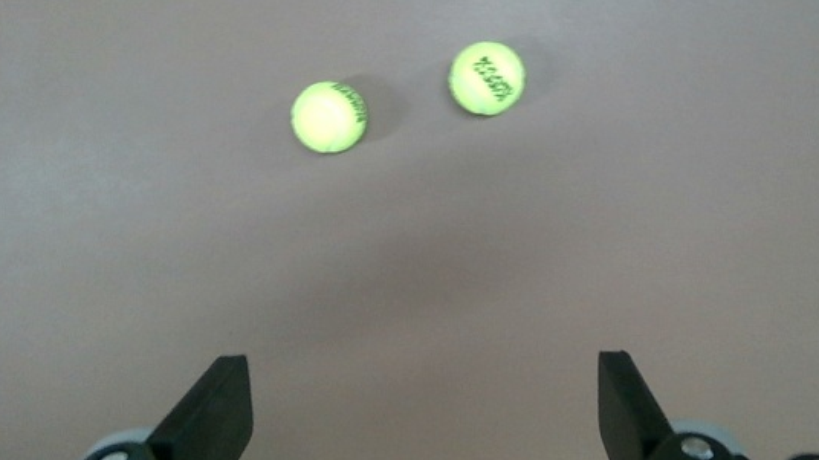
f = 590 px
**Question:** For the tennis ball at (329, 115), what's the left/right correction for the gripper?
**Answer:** 4.3 in left.

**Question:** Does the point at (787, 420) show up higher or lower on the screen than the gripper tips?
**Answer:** Lower.

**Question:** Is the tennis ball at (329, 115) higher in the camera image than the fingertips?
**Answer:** Yes.

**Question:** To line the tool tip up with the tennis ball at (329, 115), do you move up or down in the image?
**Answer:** Up.

